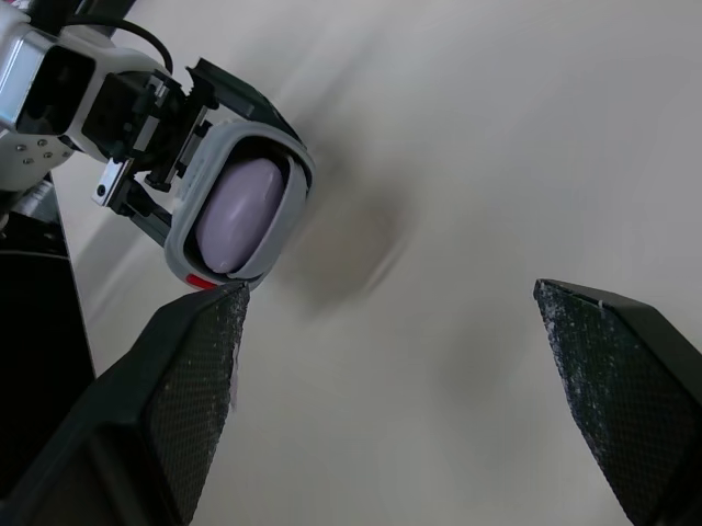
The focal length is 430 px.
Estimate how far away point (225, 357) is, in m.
0.09
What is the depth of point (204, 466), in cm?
7.4
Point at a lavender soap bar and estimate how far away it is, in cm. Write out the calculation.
Location: (239, 214)
Edge pixels: (210, 268), (265, 158)
Apparent span = √((265 - 210)² + (268 - 158)²) = 123 px
True span ≈ 4.9 cm
Depth = focal length · true span / apparent span = 430 · 4.9 / 123 = 17.1 cm
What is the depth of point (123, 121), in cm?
20.4
